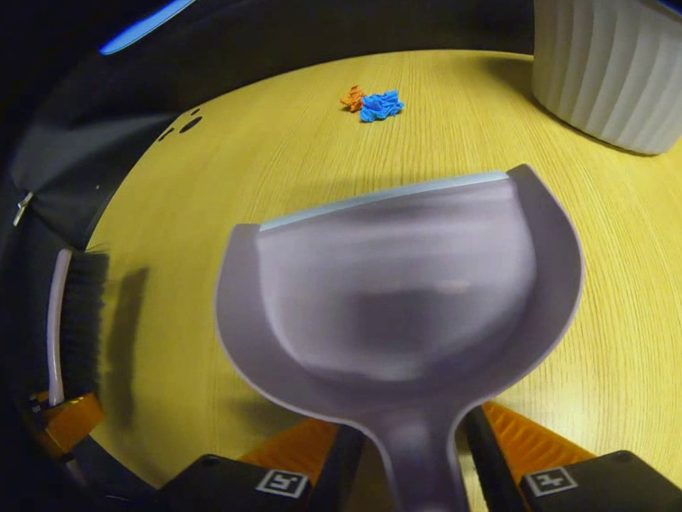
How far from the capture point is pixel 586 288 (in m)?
0.12

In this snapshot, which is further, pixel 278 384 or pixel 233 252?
pixel 233 252

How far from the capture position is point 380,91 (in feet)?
0.99

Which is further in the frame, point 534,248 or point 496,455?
point 534,248

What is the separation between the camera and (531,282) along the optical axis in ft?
0.43

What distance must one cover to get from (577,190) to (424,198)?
0.398 ft

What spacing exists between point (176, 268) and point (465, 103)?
341 mm

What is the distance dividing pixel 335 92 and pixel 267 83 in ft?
0.74

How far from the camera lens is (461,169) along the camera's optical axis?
19.7cm

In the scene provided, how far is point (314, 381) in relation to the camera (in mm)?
142

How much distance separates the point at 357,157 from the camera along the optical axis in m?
0.24

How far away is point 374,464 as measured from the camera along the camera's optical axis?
114 mm

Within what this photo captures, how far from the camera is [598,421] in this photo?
81 mm

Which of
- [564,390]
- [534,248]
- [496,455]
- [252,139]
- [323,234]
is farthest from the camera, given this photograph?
[252,139]

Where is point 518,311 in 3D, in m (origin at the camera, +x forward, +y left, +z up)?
(0.128, -0.093, -0.033)

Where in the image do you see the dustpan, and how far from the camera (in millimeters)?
[401,301], 156 millimeters

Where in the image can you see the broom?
(77, 319)

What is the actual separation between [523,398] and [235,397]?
17.5cm

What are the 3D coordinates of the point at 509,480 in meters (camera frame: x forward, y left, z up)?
(0.051, -0.047, -0.080)
